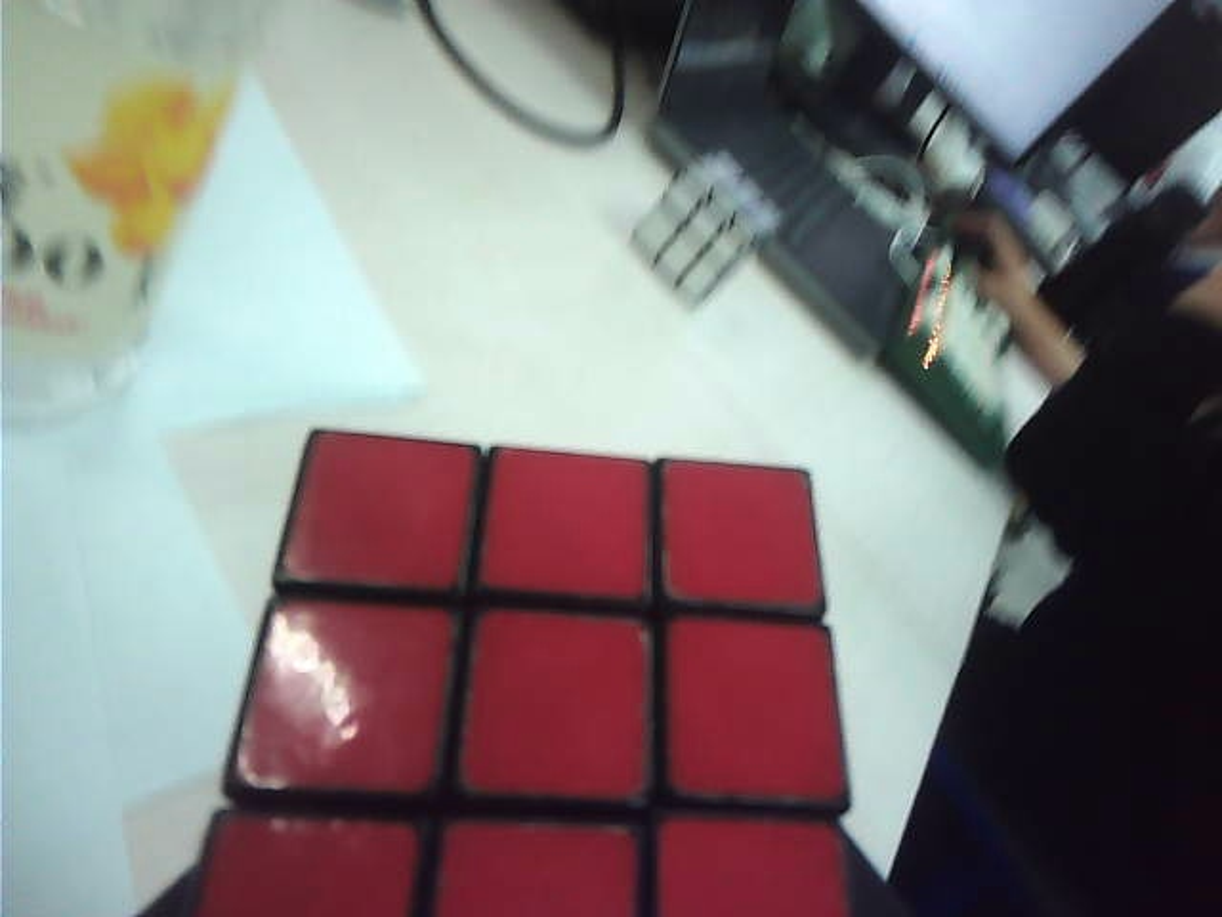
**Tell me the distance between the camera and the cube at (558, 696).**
Around 8.1 centimetres.

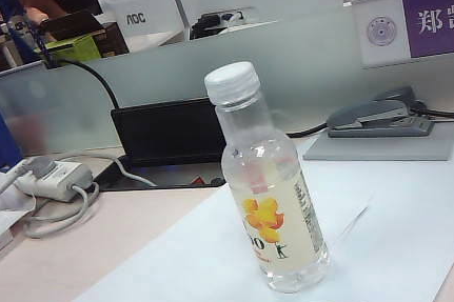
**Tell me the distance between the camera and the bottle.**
Around 37.3 centimetres.

